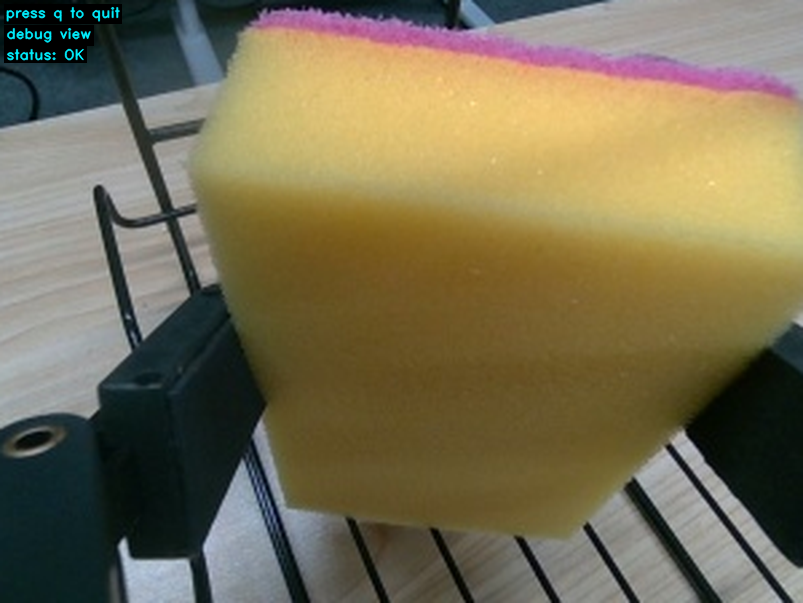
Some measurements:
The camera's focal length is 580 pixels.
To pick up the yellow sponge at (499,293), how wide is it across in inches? 2.3 inches
